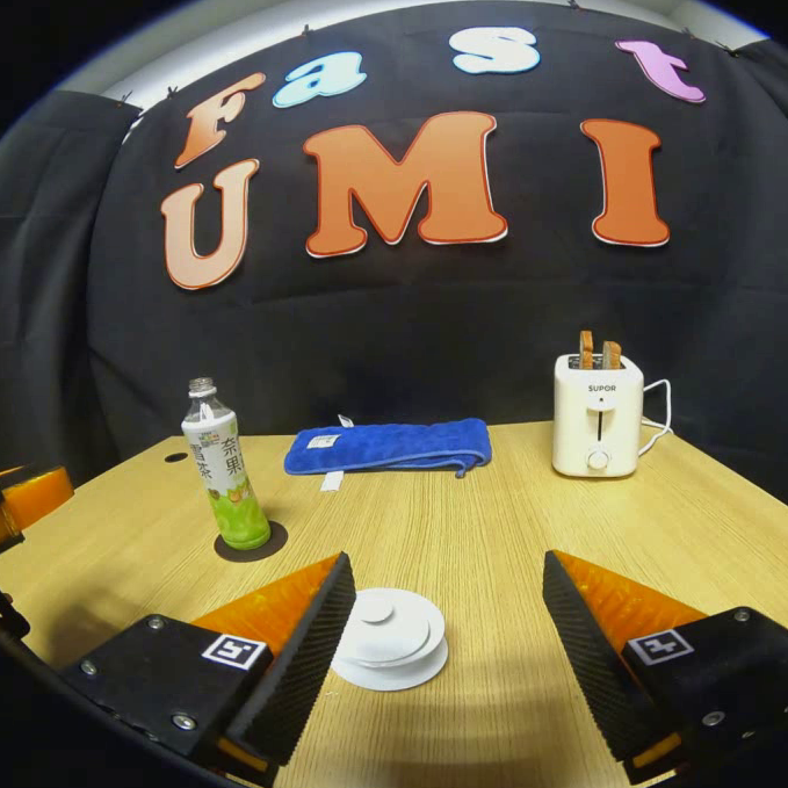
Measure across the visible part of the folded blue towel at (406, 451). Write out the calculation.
True size: about 36.3 cm
Endpoints: (284, 459), (491, 446)
Size in pixels = sqrt((491 - 284)^2 + (459 - 446)^2) = 207 px
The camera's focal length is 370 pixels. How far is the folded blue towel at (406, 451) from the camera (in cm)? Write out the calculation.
Distance from the camera = focal length * true size / size in pixels = 370 * 36.3 / 207 = 64.9 cm
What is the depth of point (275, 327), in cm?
69.7
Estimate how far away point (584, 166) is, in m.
0.56
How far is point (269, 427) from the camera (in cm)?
77.9
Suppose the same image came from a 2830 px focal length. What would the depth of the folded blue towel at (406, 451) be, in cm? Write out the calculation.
Distance from the camera = focal length * true size / size in pixels = 2830 * 36.3 / 207 = 496.3 cm
